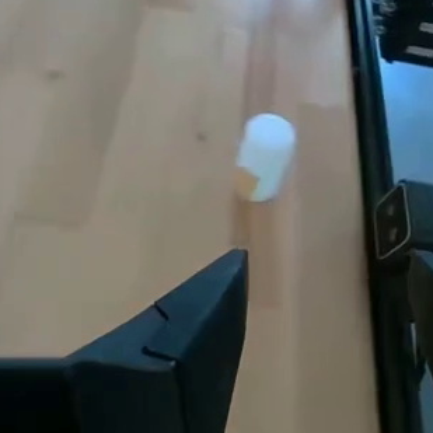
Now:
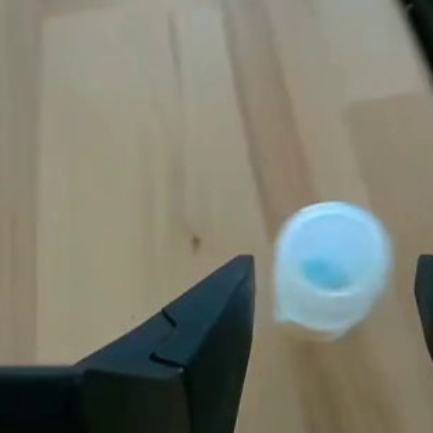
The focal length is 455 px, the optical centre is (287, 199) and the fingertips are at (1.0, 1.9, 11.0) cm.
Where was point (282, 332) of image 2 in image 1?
[231, 186]
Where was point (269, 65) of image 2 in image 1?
[268, 70]
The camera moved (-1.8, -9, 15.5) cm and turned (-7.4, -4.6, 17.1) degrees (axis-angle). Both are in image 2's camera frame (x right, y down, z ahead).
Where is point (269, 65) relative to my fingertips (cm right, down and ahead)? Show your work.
Match in image 1: (268, 70)
Lens distortion: small
With the camera's turn undone = (268, 70) rotated by (7.4, 4.6, -17.1) degrees = (256, 12)
Shift in y = 12 - 65 = -53 px
Pixels from centre = 12 - 199 = -187 px
Depth = (focal length * move down - pixels from centre * move ahead) / shift = (455 * (-9) - (-187) * 15.5) / (-53) = (-4095 - (-2898.5)) / (-53) = -1196.5 / (-53) = 22.6 cm
Right of the camera = (x - centre x) * depth / focal length = (269 - 287) * 22.6 / 455 = -0.9 cm
Down from the camera = (y - centre y) * depth / focal length = (65 - 199) * 22.6 / 455 = -6.7 cm
From the fingertips = (right, down, depth) - fingertips = (-0.9, -6.7, 22.6) - (1.0, 1.9, 11.0) = (-1.9, -8.6, 11.6) cm
Would closing now pinch that exact spot? no
